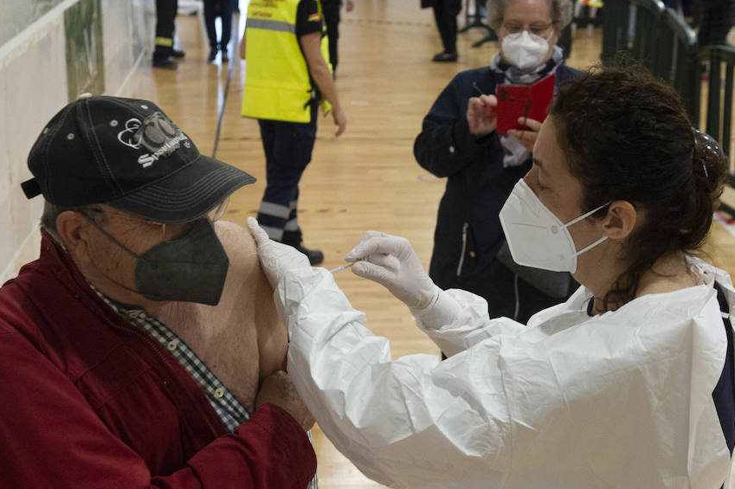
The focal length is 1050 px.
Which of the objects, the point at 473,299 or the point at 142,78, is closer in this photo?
the point at 473,299

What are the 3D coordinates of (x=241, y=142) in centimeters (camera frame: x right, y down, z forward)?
(-100, -81, 847)

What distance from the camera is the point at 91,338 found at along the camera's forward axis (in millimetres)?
1364

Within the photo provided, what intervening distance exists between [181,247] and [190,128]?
756 cm

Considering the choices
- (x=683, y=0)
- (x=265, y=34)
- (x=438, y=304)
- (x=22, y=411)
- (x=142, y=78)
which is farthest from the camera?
(x=683, y=0)

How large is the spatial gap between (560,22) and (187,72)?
9.05 metres

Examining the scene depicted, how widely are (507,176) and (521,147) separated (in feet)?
0.34

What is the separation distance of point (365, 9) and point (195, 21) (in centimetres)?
287

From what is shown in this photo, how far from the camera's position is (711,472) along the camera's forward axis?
140cm

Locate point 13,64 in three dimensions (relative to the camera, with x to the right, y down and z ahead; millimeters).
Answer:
(-1700, -866, 5187)

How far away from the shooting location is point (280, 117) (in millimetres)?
5528

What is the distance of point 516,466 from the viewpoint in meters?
1.37

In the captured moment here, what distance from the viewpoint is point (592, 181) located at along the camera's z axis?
150 centimetres

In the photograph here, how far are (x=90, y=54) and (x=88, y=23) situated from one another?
0.76 feet

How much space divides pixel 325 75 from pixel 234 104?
4.62m

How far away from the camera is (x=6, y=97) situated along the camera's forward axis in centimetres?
503

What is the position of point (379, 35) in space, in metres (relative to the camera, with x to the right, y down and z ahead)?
(0.17, -2.85, 14.36)

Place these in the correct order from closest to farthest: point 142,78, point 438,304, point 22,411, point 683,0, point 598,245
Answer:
1. point 22,411
2. point 598,245
3. point 438,304
4. point 142,78
5. point 683,0

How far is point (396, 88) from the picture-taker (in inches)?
422

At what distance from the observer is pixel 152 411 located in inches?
53.9

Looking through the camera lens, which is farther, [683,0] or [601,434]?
[683,0]

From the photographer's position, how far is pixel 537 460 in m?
1.37

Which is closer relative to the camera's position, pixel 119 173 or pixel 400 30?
pixel 119 173
